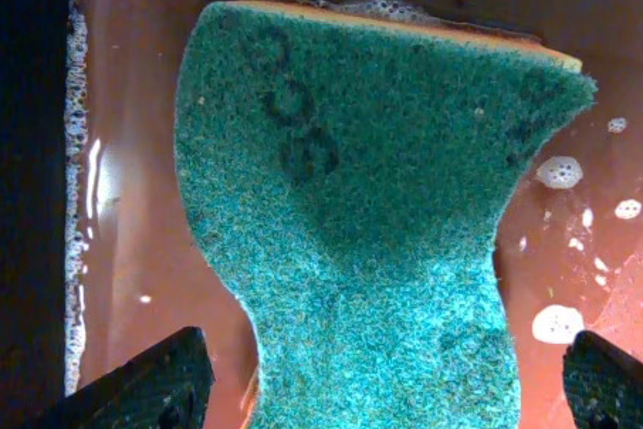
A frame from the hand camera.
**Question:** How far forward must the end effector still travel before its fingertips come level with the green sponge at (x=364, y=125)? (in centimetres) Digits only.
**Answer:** 0.6

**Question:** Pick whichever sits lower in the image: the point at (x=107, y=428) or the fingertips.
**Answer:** the point at (x=107, y=428)

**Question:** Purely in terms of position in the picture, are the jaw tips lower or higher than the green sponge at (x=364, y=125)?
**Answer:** lower

